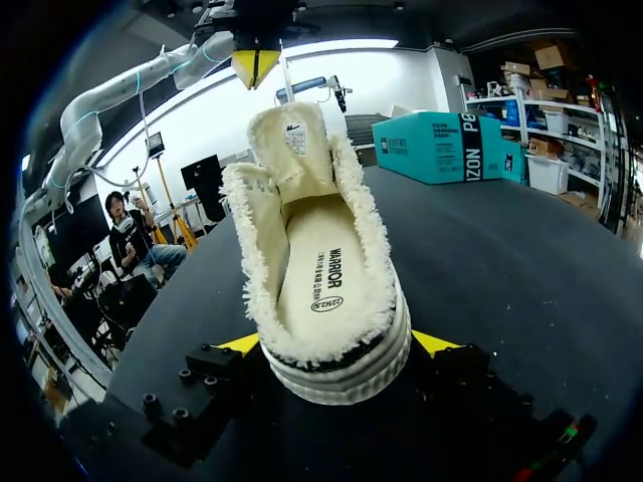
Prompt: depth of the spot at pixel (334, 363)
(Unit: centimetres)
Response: I'd say 6.2 cm.

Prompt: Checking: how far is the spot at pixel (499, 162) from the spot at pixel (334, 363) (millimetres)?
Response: Around 533 mm.

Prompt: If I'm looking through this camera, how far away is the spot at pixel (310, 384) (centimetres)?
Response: Its depth is about 6.5 cm.

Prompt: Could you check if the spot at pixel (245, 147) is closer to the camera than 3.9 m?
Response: Yes.

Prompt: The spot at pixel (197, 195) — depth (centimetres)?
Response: Close to 240.1 cm.

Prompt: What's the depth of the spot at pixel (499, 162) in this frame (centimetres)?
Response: About 34.1 cm.

